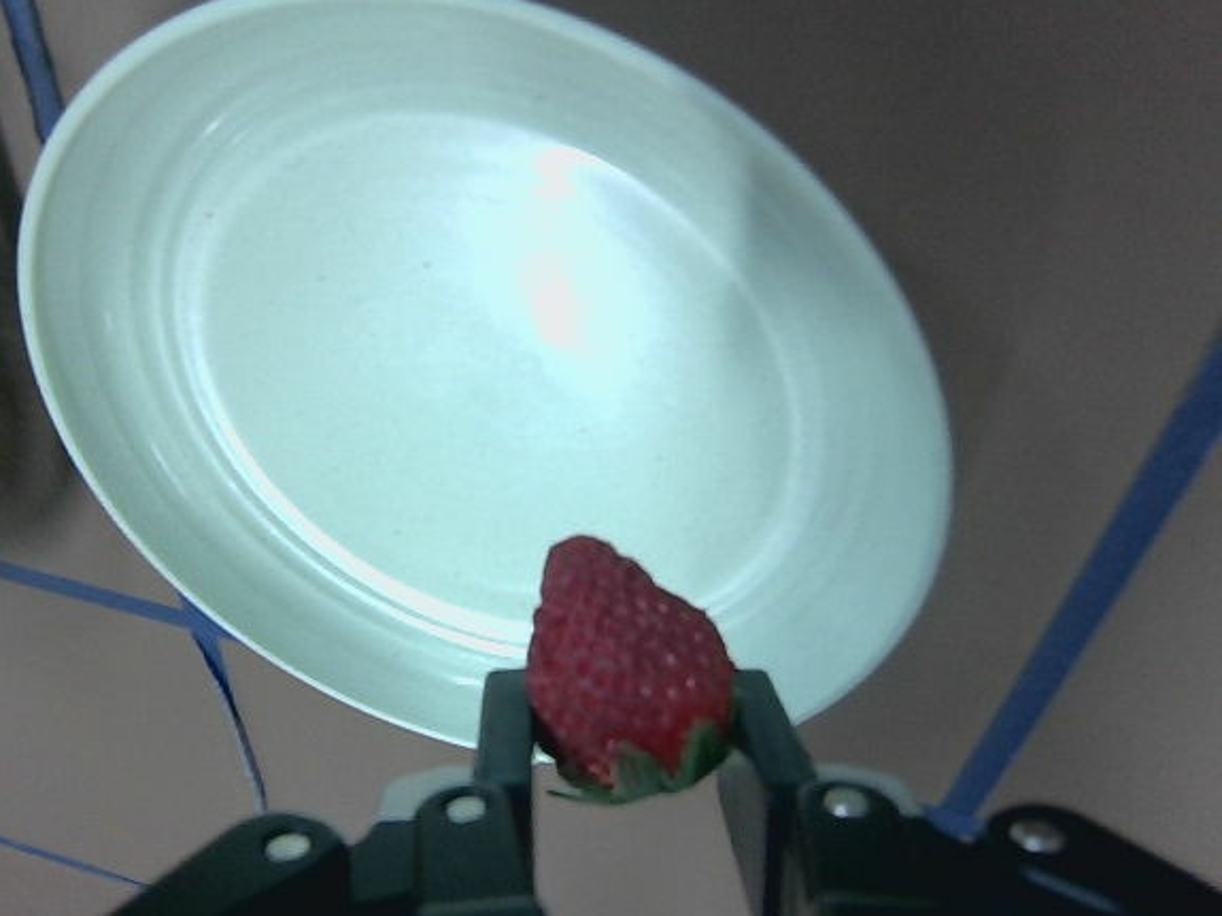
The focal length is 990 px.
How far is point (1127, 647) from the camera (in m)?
0.225
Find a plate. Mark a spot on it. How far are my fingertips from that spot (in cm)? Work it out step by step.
Where the fingertips would meet: pixel (630, 726), depth ~ 15.9 cm
Plate: pixel (394, 360), depth ~ 22.0 cm
Ahead = object depth - fingertip depth = 22.0 - 15.9 = 6.1 cm
Right of the fingertips ~ -4.8 cm
Down from the fingertips ~ -6.6 cm
Distance = sqrt(ahead**2 + right**2 + down**2) = sqrt(6.1**2 + (-4.8)**2 + (-6.6)**2) = 10.2 cm
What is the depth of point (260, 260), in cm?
21.1
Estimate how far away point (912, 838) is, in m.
0.105
